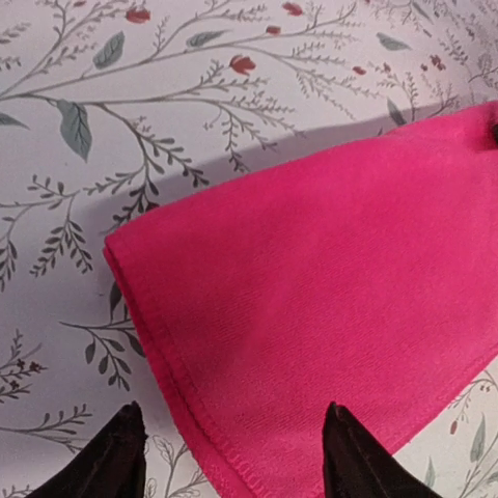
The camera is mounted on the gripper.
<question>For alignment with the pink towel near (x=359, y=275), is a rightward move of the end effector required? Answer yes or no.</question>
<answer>yes</answer>
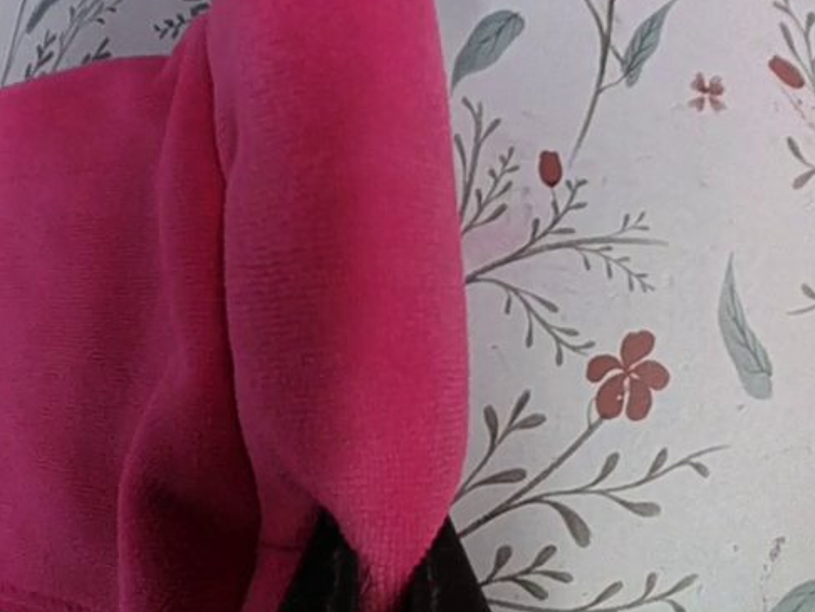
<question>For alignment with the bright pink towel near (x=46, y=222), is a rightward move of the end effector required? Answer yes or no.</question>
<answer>no</answer>
